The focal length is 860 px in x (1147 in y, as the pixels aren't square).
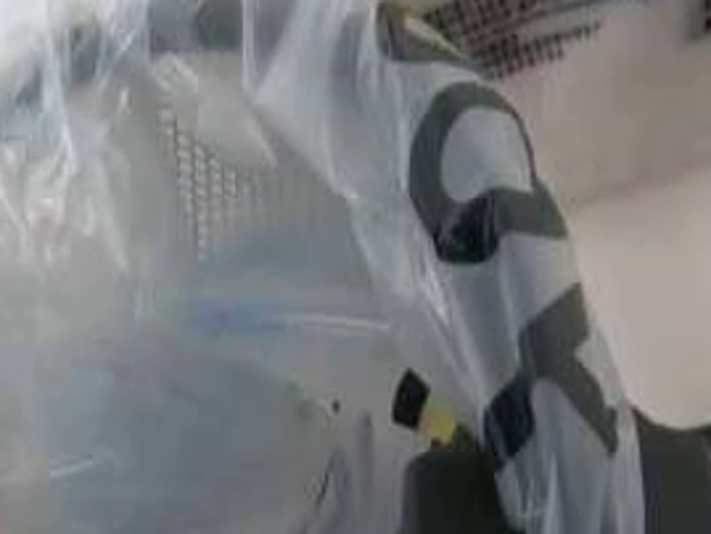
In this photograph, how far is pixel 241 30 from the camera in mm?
144

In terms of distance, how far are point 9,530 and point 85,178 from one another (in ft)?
0.226

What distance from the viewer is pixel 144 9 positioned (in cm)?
15.8

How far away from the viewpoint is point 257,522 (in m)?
0.200

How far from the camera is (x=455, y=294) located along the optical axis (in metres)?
0.106

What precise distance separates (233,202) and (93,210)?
0.031m

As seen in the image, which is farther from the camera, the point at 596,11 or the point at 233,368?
the point at 596,11

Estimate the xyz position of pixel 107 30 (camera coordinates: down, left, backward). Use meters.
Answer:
(-0.031, 0.043, -0.163)

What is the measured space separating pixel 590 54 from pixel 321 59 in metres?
0.282

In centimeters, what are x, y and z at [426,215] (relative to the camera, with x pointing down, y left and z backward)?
(-0.5, -0.9, -11.0)

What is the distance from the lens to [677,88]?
1.256ft

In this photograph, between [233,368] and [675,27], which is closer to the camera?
[233,368]

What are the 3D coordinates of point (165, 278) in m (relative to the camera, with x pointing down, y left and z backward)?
(0.002, 0.037, -0.175)

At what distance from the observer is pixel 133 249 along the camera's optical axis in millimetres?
174

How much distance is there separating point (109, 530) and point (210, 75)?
3.56 inches

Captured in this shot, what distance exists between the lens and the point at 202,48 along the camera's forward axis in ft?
0.502

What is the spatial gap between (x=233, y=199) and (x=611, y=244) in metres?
0.343

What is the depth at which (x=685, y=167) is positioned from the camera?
0.418 metres

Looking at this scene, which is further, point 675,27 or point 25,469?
point 675,27

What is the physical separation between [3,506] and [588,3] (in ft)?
0.921

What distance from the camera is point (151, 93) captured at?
0.530ft
